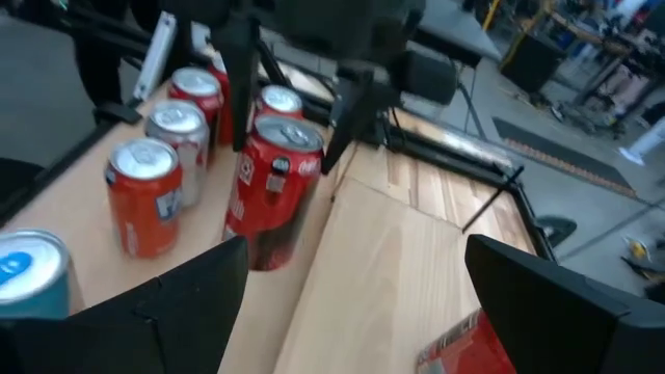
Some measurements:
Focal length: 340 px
Q: Scanning the photo bottom row first and moving up, which gets encountered later, the silver-blue can seen at [33, 250] or the red-and-silver can seen at [277, 170]?
A: the red-and-silver can
Q: With the camera's rightward direction counted as positive, is the sideways correction the gripper needs to line up with the red can seen at [143, 170] negative or positive?
A: negative
Q: If a scanner moves across this frame right to left, which of the red-and-silver can seen at [277, 170] or the red can seen at [143, 170] gets scanned earlier?
A: the red-and-silver can
Q: Counting the silver-blue can seen at [33, 250] and the red-and-silver can seen at [277, 170], how many lie further right in the image than the red-and-silver can seen at [277, 170]: none or one?
A: none
Q: Suppose someone exchanges the positions of the cola can seen at [215, 72] and the silver-blue can seen at [33, 250]; where would the cola can seen at [215, 72] sit relative to the silver-blue can seen at [33, 250] in the photo, right or left?
A: left
Q: Is the gripper's left side, from the camera's view, the side facing the cola can seen at [215, 72]?
A: yes
